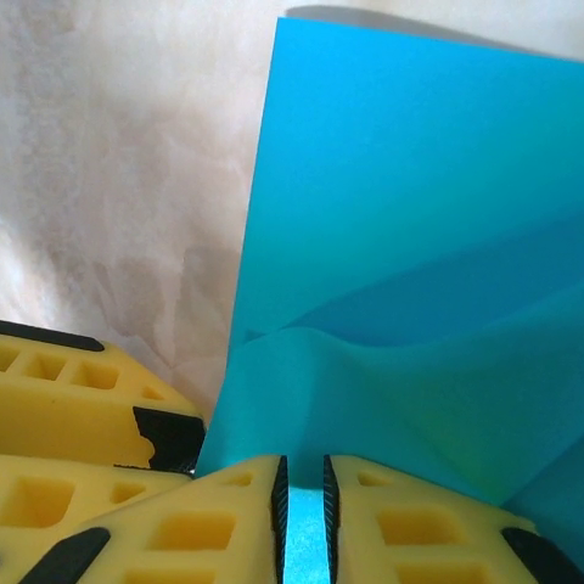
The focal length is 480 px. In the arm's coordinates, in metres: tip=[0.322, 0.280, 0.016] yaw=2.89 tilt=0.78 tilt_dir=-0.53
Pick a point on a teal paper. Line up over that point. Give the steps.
Teal paper: pixel (465, 307)
Going straight down, the gripper lands at: (307, 478)
Offset right in the image ≈ 0.026 m
Offset up in the image ≈ 0.039 m
Image right, in the arm's axes = (cos(yaw), sin(yaw)) = (cos(2.89), sin(2.89)) = (-0.969, 0.249)
Image up, in the arm's axes = (-sin(yaw), cos(yaw)) = (-0.249, -0.969)
Move = offset right * image right + offset up * image up = 0.026 * (-0.969, 0.249) + 0.039 * (-0.249, -0.969) = (-0.035, -0.031) m
Goal = tip + move = (0.322, 0.280) + (-0.035, -0.031) = (0.287, 0.249) m
Distance to move = sqrt((-0.035)^2 + (-0.031)^2) = 0.047 m
Lined up before the move (within 0.02 m)? 0.047 >= 0.02, so no
